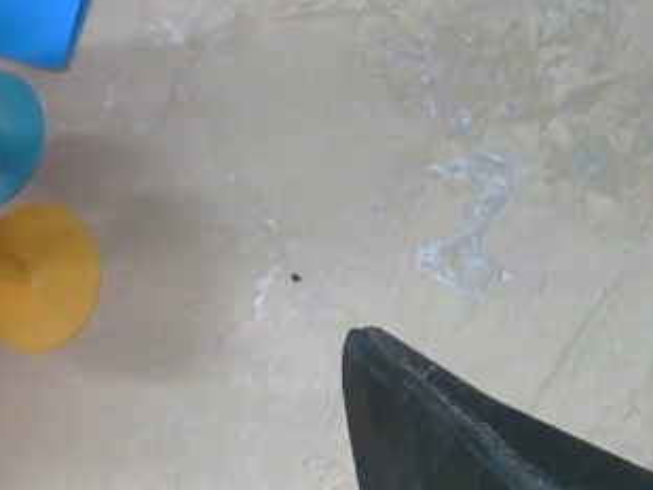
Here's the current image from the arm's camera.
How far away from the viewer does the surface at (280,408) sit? Its depth is about 397mm.
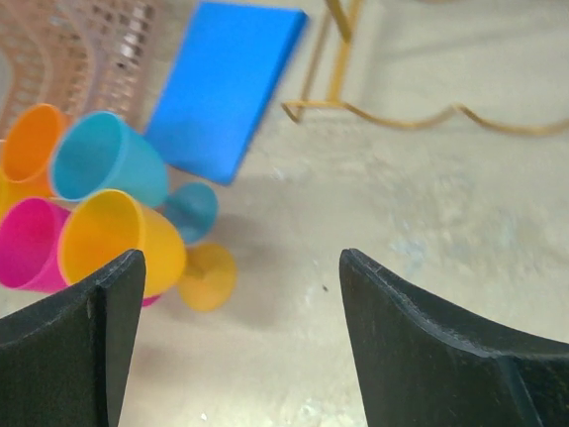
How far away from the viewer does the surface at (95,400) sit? Its depth is about 97mm.
